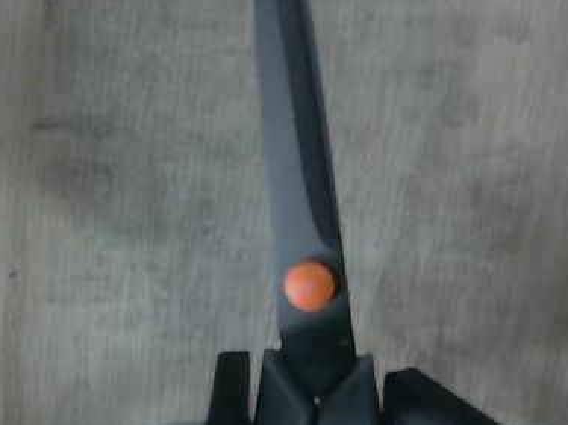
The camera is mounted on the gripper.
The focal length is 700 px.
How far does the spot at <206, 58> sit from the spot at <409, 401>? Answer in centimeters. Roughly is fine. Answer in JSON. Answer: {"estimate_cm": 10}
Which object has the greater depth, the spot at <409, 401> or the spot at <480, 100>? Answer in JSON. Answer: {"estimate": "spot at <480, 100>"}
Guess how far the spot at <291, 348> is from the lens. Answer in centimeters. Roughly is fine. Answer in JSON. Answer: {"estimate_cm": 14}
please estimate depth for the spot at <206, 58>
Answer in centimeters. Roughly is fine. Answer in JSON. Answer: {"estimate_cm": 17}
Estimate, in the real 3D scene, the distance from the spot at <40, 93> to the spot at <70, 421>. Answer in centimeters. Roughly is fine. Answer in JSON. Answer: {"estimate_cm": 9}
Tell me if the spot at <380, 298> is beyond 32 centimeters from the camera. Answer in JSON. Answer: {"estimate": false}
